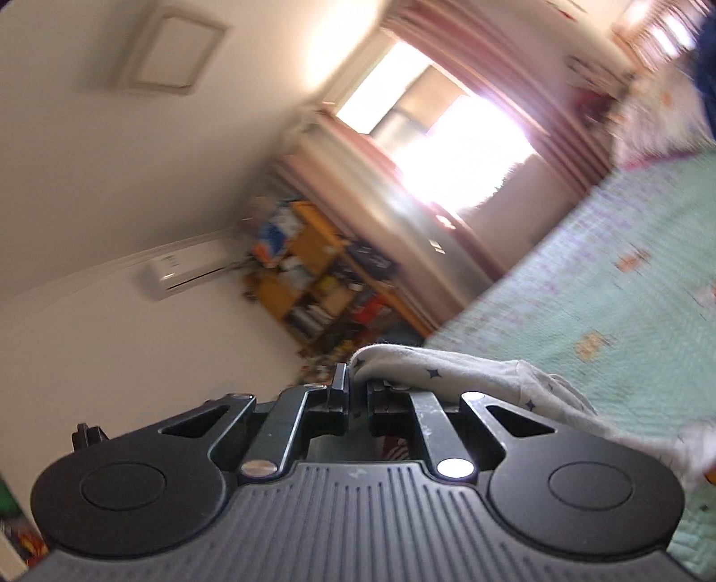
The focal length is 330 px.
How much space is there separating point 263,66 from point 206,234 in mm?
1714

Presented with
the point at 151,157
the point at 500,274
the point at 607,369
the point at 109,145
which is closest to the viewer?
the point at 607,369

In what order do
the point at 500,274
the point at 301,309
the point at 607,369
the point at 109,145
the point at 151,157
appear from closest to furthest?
the point at 607,369, the point at 109,145, the point at 151,157, the point at 500,274, the point at 301,309

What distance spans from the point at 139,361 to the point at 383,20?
3.269 m

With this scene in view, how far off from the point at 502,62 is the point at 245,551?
2824mm

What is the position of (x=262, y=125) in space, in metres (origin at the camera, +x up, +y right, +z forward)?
(1.318, -0.756, 2.349)

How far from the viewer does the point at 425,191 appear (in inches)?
100.80

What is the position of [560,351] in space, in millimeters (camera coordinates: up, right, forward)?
(-146, 495, 709)

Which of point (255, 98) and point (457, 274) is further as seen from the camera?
point (457, 274)

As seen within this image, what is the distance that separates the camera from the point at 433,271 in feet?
8.410

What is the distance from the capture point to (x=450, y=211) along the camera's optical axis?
251.8 cm

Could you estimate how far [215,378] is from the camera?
88.12 inches

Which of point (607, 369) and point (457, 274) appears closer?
point (607, 369)

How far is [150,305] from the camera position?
7.351ft

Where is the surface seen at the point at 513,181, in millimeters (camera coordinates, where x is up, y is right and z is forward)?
(850, 1192, 2286)

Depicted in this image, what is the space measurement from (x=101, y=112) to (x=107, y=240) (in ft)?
3.436

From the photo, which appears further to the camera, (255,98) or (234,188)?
(234,188)

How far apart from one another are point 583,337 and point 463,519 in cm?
80.3

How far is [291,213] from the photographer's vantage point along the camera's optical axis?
269.2 cm

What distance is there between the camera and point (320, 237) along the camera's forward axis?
2652 millimetres

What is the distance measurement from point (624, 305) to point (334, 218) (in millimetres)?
2479

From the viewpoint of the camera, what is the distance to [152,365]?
1965 millimetres

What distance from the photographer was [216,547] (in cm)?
3.5
